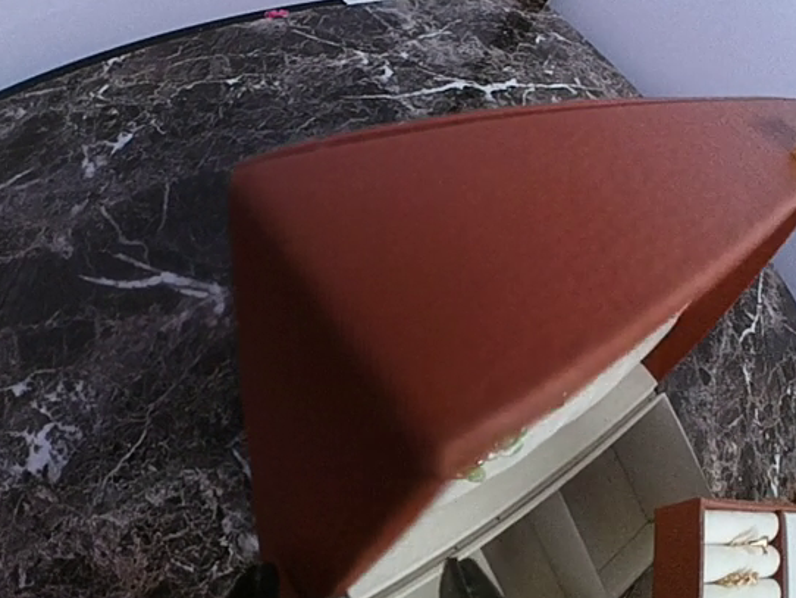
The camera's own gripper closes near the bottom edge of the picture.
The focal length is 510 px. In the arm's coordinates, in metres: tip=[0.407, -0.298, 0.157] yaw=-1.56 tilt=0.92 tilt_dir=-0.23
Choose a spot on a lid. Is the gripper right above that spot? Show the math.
Lid: at (442, 274)
Where the gripper would land: (272, 564)
Gap right in the image ≈ -0.018 m, ignoring height (the point only appears right of the landing spot because of the viewpoint)
Gap up in the image ≈ 0.023 m
Image right, in the arm's axes = (cos(yaw), sin(yaw)) = (cos(-1.56), sin(-1.56)) = (0.011, -1.000)
Image up, in the arm's axes = (-sin(yaw), cos(yaw)) = (1.000, 0.011)
Move = gap right * image right + gap up * image up = -0.018 * (0.011, -1.000) + 0.023 * (1.000, 0.011) = (0.023, 0.018) m
Target = tip + move = (0.407, -0.298) + (0.023, 0.018) = (0.430, -0.280) m
Distance to move = sqrt(0.023^2 + 0.018^2) = 0.029 m
Lined up (within 0.02 m)? 0.029 >= 0.02, so no
